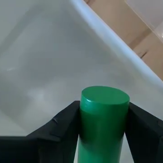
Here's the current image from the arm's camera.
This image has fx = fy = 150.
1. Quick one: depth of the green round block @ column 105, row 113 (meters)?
Approximately 0.081 m.
